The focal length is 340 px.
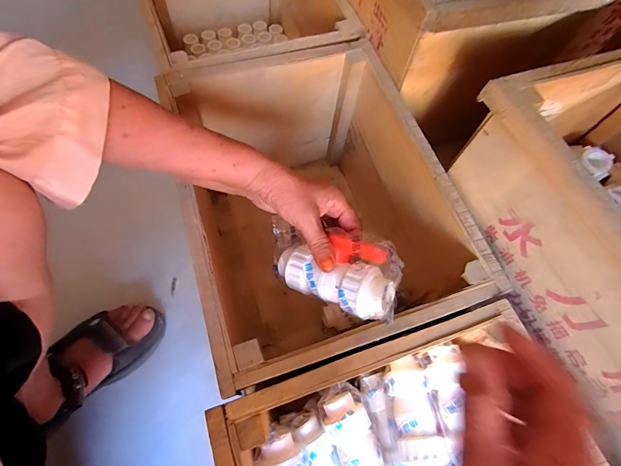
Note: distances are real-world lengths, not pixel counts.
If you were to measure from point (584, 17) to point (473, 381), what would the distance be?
590mm

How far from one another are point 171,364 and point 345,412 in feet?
1.050

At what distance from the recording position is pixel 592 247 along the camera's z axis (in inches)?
11.47

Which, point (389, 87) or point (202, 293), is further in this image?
point (389, 87)

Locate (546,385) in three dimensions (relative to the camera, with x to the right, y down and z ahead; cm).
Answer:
(12.5, 8.1, 17.9)

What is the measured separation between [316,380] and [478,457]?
166 mm

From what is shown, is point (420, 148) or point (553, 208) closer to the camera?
point (553, 208)

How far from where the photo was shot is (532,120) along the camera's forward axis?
306mm

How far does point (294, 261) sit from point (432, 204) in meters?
0.203

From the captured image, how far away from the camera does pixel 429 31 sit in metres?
0.400

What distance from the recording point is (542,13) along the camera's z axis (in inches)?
16.96

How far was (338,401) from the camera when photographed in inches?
14.89

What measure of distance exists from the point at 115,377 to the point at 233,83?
47.5 centimetres

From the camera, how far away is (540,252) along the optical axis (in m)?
0.350

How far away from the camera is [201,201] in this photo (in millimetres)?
652

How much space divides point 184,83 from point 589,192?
0.459 m

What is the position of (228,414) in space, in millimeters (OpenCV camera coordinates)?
(-70, 155, 289)

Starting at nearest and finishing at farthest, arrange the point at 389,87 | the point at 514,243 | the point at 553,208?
the point at 553,208, the point at 514,243, the point at 389,87

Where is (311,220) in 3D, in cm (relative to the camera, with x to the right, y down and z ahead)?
(0.1, -1.2, 31.8)

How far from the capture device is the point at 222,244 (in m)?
0.635

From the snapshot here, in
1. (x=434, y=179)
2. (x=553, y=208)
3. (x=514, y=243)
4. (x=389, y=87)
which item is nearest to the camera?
(x=553, y=208)

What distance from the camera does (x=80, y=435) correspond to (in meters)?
0.481

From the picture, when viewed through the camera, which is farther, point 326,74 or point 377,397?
point 326,74
